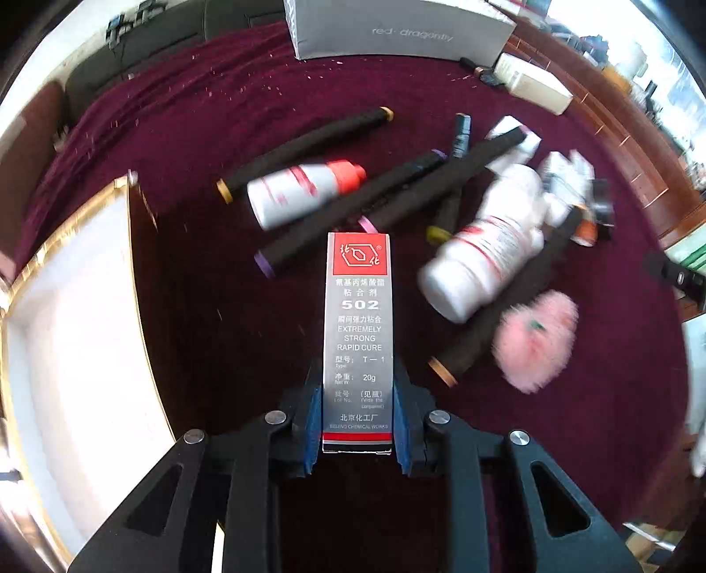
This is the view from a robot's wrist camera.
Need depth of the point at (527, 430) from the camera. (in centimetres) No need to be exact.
13 centimetres.
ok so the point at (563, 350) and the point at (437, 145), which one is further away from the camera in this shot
The point at (437, 145).
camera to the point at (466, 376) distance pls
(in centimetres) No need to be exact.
14 centimetres.
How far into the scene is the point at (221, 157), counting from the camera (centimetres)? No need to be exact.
17 centimetres.
